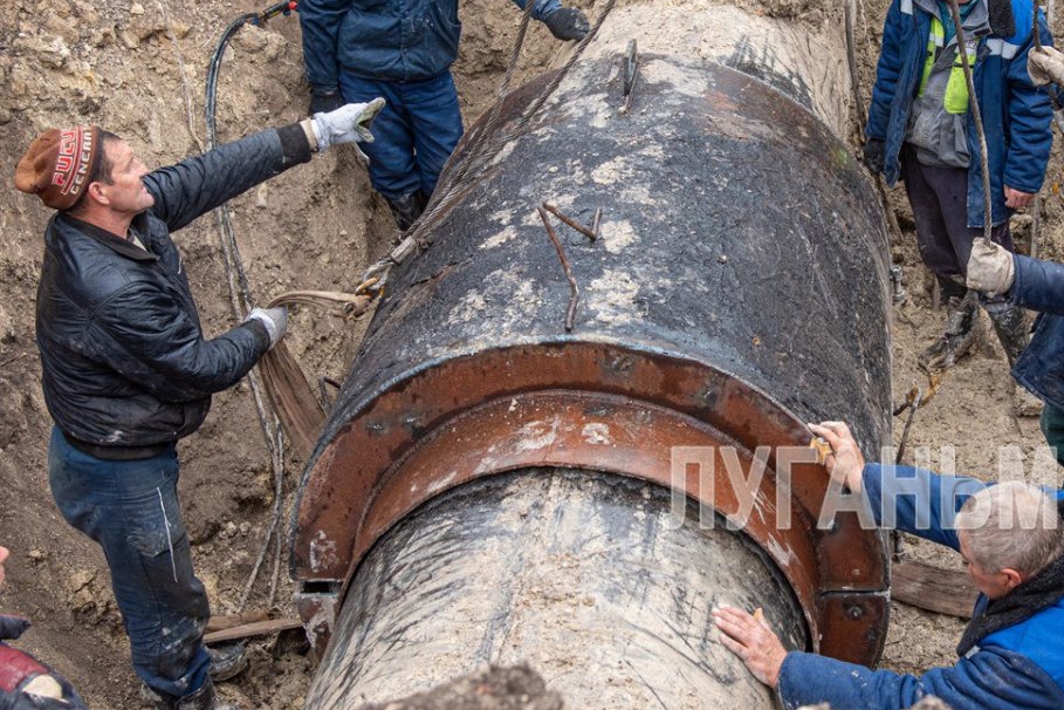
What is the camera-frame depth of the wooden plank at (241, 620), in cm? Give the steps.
Edge pixels: (206, 626), (269, 613)
Actual span across the line of sight ~ 21.5 cm
Span in pixels = sqrt((269 - 206)**2 + (626 - 613)**2) = 64 px
Focal length ~ 1260 px
Distance from the camera = focal length * actual span / span in pixels = 1260 * 21.5 / 64 = 423.3 cm
